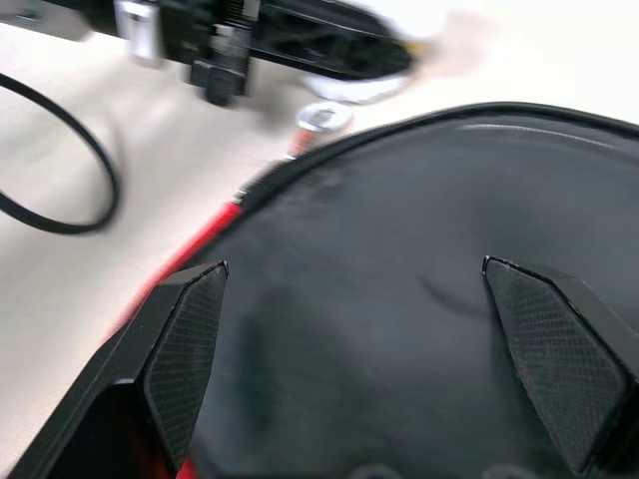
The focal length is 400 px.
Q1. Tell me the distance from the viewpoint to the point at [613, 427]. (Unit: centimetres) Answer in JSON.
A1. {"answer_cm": 6.1}

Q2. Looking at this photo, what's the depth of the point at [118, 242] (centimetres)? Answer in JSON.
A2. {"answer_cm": 17.4}

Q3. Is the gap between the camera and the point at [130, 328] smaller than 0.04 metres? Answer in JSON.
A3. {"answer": false}

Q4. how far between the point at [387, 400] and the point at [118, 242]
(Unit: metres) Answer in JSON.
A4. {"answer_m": 0.137}

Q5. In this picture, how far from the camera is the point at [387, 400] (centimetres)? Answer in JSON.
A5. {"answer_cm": 9.5}

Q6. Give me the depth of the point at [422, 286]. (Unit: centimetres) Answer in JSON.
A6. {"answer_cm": 10.8}

